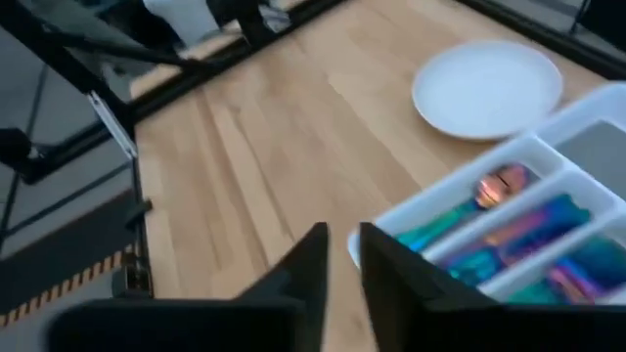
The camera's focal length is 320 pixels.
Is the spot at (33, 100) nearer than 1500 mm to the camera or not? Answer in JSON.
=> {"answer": false}
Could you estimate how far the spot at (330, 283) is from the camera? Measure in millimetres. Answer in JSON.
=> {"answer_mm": 407}
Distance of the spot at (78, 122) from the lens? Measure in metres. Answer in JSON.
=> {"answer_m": 2.593}
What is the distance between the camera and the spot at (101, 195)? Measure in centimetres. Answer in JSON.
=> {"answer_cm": 214.9}
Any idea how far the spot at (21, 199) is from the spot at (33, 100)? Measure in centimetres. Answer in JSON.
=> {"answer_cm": 122.6}
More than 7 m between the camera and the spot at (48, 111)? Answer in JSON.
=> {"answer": false}
